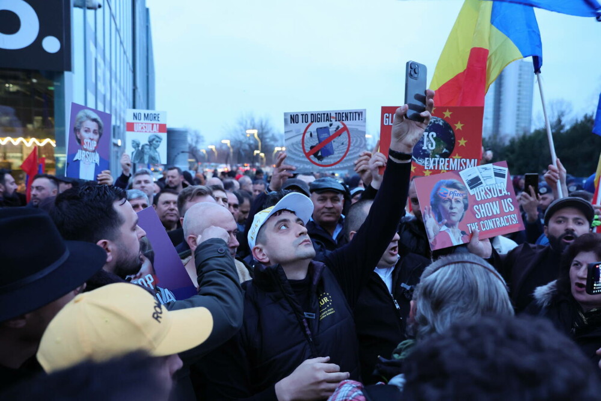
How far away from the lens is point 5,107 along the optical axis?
1081 cm

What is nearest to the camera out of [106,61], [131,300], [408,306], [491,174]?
[131,300]

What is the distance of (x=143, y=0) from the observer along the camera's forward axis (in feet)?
148

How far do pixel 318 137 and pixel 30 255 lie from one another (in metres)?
3.74

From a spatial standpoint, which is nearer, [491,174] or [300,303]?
[300,303]

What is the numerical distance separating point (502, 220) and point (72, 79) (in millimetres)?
9981

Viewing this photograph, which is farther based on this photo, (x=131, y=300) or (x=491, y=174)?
(x=491, y=174)

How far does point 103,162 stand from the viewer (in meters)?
6.85

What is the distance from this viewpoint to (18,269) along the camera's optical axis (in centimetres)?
151

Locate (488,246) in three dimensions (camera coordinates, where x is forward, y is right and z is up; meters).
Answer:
(3.91, 1.57, -0.38)

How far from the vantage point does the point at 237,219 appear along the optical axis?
6.46 meters

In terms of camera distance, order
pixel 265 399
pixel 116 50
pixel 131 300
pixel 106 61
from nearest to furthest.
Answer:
pixel 131 300 → pixel 265 399 → pixel 106 61 → pixel 116 50

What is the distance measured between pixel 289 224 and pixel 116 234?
101cm

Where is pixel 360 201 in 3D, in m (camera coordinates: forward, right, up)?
(3.96, 0.51, -0.01)

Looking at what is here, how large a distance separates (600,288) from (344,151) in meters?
2.90

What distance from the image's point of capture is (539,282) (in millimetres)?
3699

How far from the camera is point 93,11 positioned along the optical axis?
14.6 meters

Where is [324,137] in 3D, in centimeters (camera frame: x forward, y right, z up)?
(504, 26, 67)

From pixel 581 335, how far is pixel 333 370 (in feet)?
5.08

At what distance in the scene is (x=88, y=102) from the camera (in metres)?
13.6

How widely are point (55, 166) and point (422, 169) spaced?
9686 millimetres

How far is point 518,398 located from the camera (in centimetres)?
75

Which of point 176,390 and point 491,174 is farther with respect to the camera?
point 491,174
